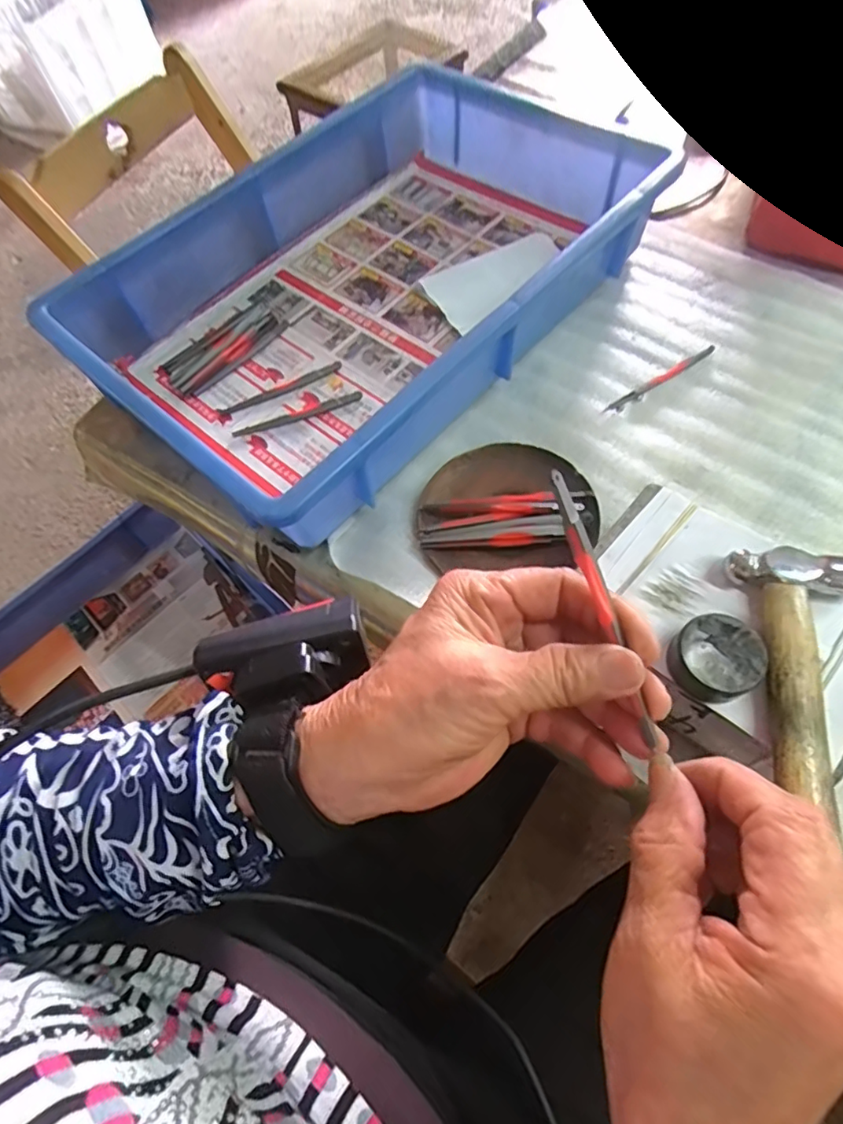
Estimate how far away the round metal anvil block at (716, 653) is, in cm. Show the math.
Edges: (665, 660), (768, 660)
Physical size across the view ≈ 4.8 cm
Size in pixels = 768 − 665 = 103 px
Focal length ≈ 560 px
Distance from the camera = focal length × physical size ÷ size in pixels = 560 × 4.8 ÷ 103 = 26.1 cm
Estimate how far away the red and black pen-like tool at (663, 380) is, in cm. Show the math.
Edges: (605, 414), (713, 345)
Physical size across the view ≈ 9.7 cm
Size in pixels = √((713 − 605)² + (414 − 345)²) = 128 px
Distance from the camera = focal length × physical size ÷ size in pixels = 560 × 9.7 ÷ 128 = 42.4 cm
